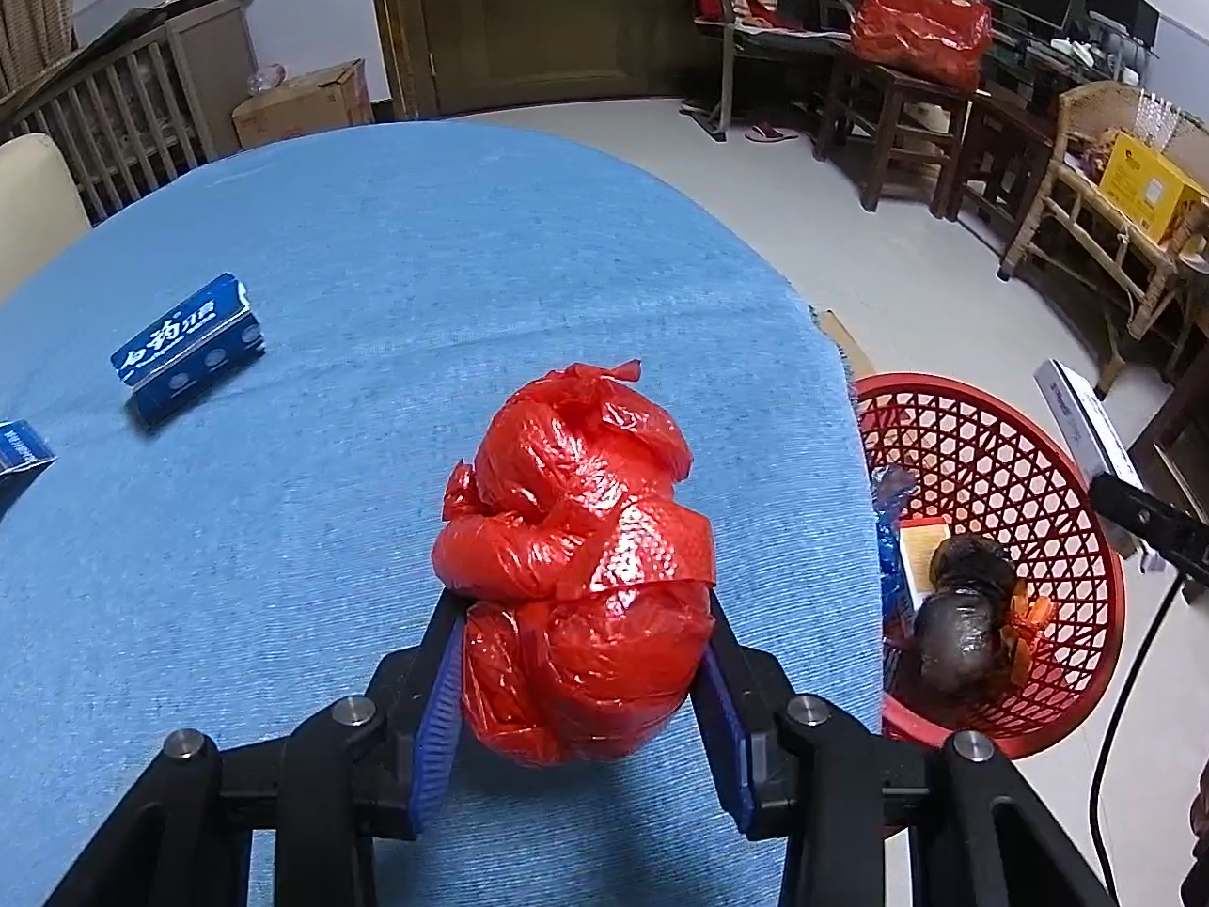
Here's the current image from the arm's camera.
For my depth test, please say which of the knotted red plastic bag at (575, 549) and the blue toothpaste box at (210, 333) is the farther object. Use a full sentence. Between the blue toothpaste box at (210, 333) and the knotted red plastic bag at (575, 549), the one that lies farther from the camera is the blue toothpaste box.
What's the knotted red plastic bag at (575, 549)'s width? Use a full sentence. The width of the knotted red plastic bag at (575, 549) is 4.5 cm.
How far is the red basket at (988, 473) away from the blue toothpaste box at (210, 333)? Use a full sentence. Measured point to point, the red basket at (988, 473) and the blue toothpaste box at (210, 333) are 49.0 cm apart.
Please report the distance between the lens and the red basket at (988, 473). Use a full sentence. Relative to the camera, the red basket at (988, 473) sits at a depth of 32.9 cm.
